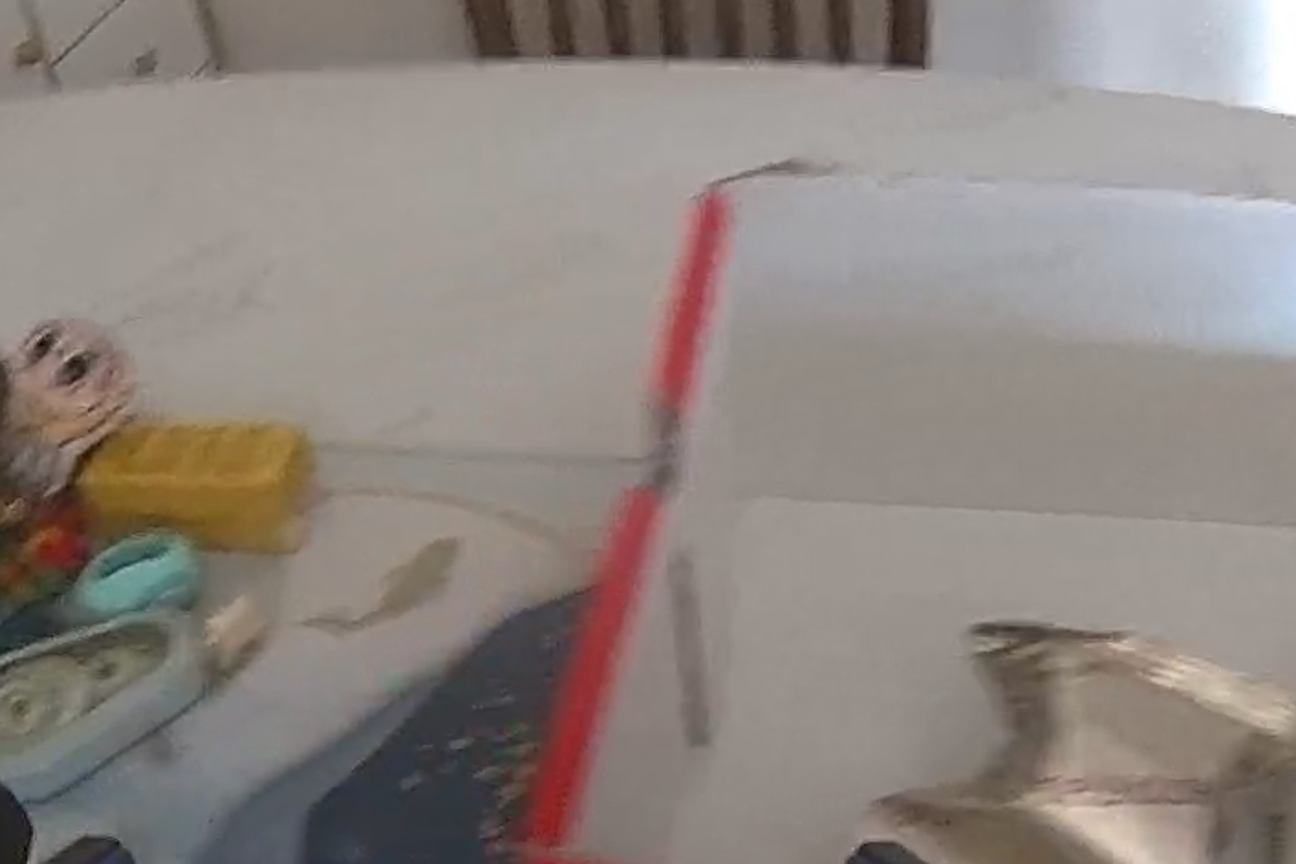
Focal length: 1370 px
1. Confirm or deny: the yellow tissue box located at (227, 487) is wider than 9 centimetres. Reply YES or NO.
NO
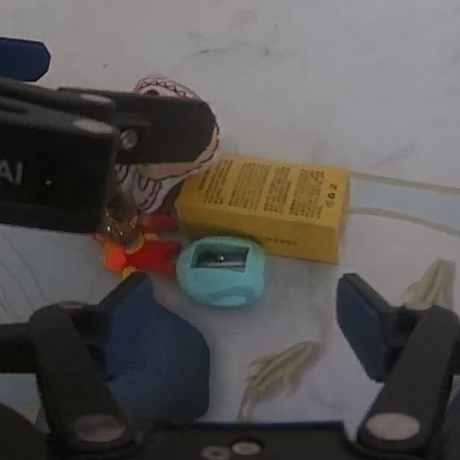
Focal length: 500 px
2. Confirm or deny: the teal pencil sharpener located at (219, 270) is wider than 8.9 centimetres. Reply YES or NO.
NO
